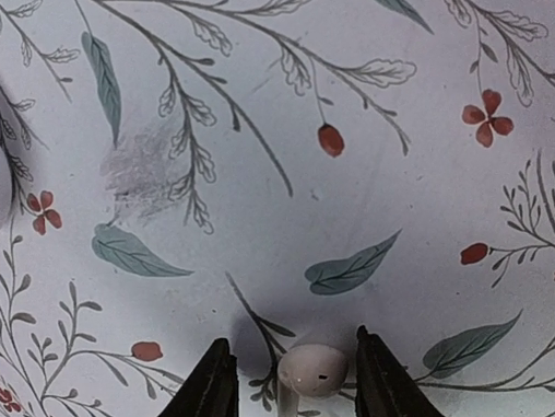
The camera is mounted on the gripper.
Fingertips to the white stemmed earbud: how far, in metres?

0.008

